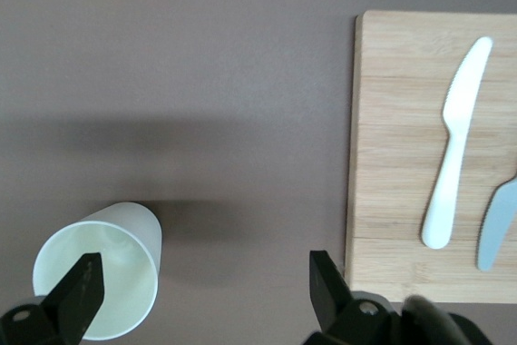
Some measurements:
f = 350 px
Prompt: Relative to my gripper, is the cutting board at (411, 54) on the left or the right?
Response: Right, no doubt.

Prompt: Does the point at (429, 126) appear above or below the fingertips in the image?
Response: In the image, the point at (429, 126) is above the fingertips.

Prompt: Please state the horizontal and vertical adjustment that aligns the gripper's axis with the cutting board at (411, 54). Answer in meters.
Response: You'd move 0.158 meters right and 0.105 meters up.

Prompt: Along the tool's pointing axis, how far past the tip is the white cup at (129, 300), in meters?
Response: I'd say 0.070 meters.

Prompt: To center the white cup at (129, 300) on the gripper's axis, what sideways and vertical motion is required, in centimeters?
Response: Shift 5.7 centimeters left and 6.7 centimeters down.

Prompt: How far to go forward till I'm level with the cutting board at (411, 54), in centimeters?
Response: It's 12.6 centimeters.

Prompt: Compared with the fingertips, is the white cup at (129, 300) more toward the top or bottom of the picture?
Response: The white cup at (129, 300) is nearer the bottom of the picture than the fingertips.

